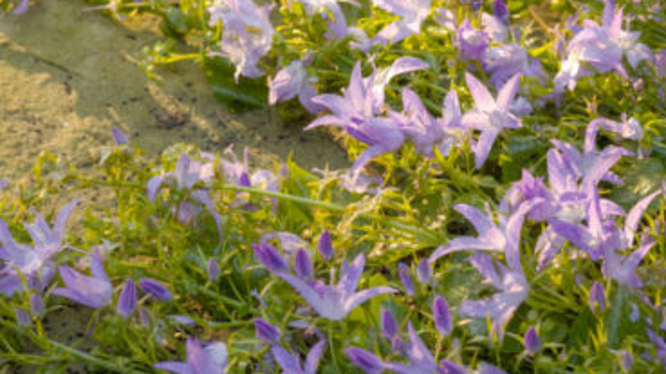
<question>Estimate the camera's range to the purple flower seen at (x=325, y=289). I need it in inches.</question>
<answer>30.9</answer>
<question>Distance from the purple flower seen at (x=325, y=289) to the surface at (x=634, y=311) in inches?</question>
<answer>3.4</answer>
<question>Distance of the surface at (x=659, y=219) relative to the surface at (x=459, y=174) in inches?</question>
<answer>2.4</answer>
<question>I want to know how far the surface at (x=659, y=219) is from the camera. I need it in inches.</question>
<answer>31.5</answer>
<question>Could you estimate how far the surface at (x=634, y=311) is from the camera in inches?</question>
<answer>30.6</answer>
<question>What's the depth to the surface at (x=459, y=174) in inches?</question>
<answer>32.5</answer>
